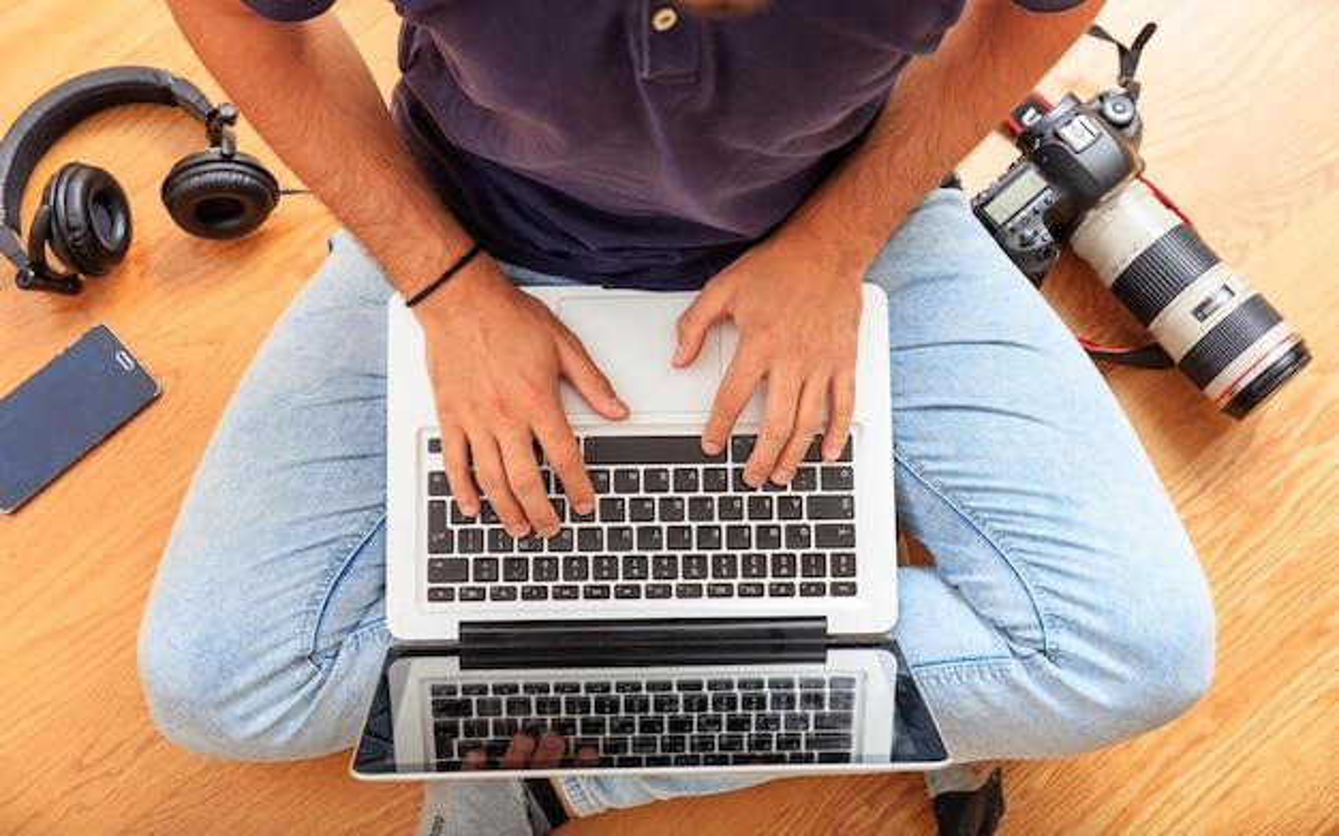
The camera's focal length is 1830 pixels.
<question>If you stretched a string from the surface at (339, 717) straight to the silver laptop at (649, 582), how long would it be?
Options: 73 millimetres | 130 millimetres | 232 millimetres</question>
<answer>232 millimetres</answer>
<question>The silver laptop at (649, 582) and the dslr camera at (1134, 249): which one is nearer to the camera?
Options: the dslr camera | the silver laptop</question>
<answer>the silver laptop</answer>
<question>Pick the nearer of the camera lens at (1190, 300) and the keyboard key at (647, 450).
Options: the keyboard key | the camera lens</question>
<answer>the keyboard key</answer>
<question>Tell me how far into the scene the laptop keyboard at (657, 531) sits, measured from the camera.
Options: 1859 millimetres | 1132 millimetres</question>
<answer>1132 millimetres</answer>
